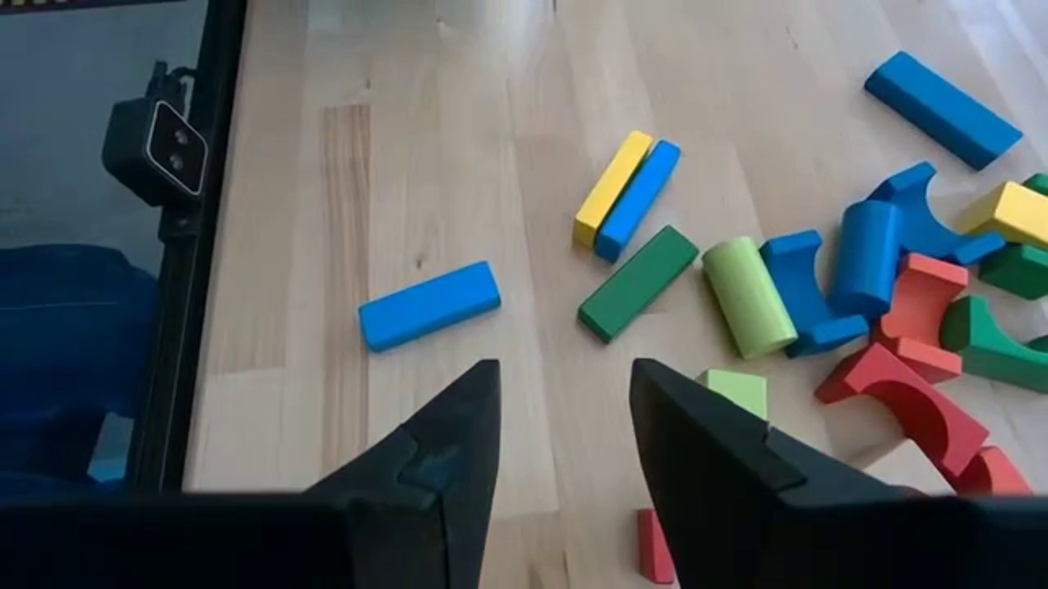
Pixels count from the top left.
Question: With the gripper at the image centre, which of its sides is less likely to bump the light green cylinder block @ (737, 272), right or left? Answer in JSON.
Answer: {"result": "left"}

Question: Panning a tight window horizontally from the blue bar @ (456, 295) toward the light green cylinder block @ (737, 272): is that a pan to the left or right? Answer in JSON.
Answer: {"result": "right"}

Question: Which direction, right or left as seen in the image, should the green bar @ (657, 264) be nudged to get it farther from the blue bar @ (456, 295)? Answer in JSON.
Answer: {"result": "right"}

